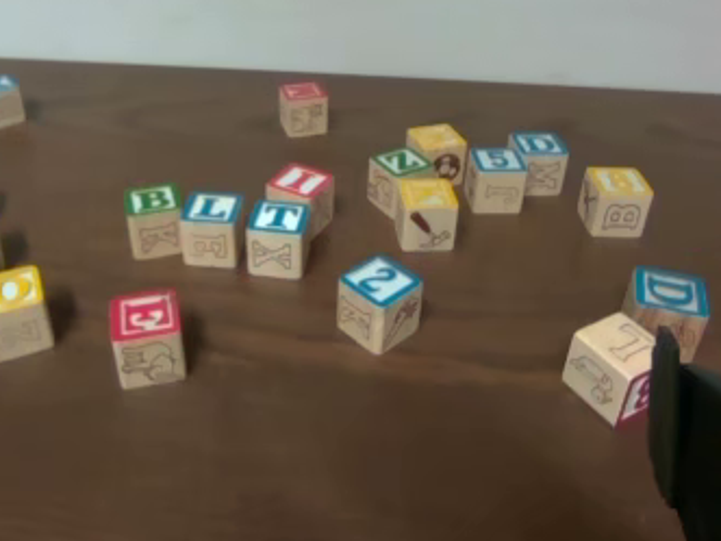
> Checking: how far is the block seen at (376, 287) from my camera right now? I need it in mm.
328
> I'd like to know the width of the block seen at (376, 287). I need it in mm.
38
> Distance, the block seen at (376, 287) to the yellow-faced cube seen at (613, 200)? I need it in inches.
6.6
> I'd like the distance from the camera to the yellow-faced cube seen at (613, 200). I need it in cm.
40.2
